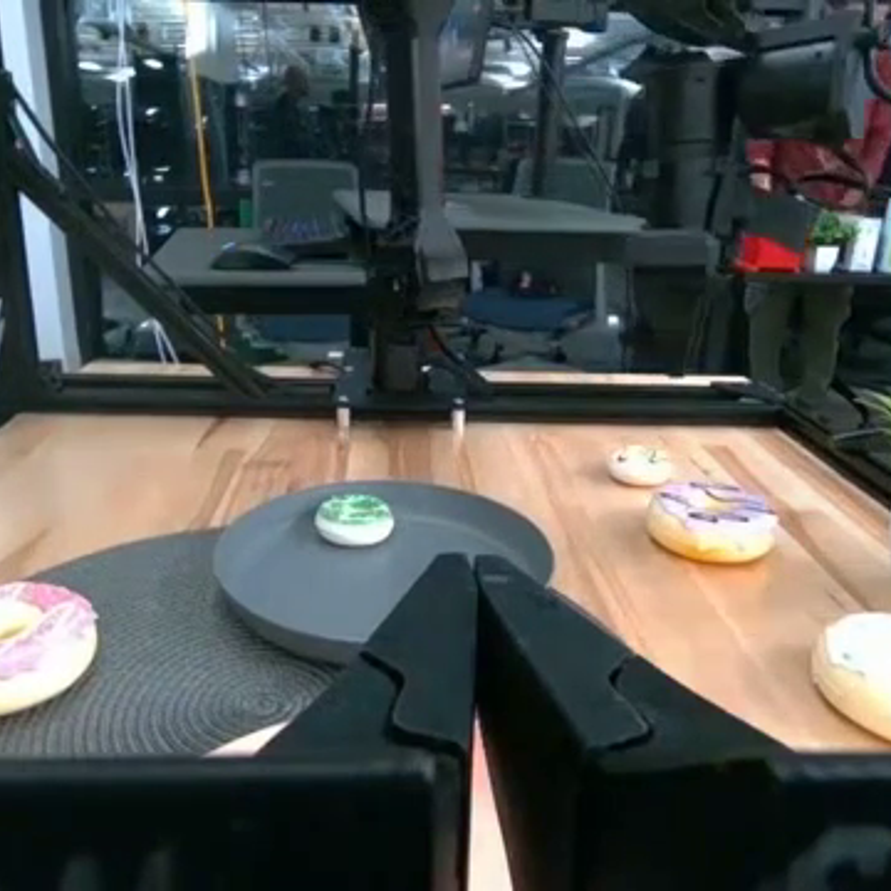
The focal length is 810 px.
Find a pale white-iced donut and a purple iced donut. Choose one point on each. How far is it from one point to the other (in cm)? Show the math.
Pale white-iced donut: pixel (639, 466), depth ≈ 64.6 cm
Purple iced donut: pixel (711, 506), depth ≈ 52.6 cm
Offset across the image ≈ 2.6 cm
Depth offset = 64.6 - 52.6 = 12.0 cm
Total distance = sqrt(offset across the image^2 + depth offset^2) = sqrt(2.6^2 + 12.0^2) = 12.3 cm
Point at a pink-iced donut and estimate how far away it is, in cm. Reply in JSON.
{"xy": [1, 647], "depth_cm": 35.8}
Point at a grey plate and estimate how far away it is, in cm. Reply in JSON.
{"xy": [315, 592], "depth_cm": 45.0}
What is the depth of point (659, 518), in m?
0.529
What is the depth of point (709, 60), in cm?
50.7
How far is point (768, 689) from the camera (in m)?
0.393
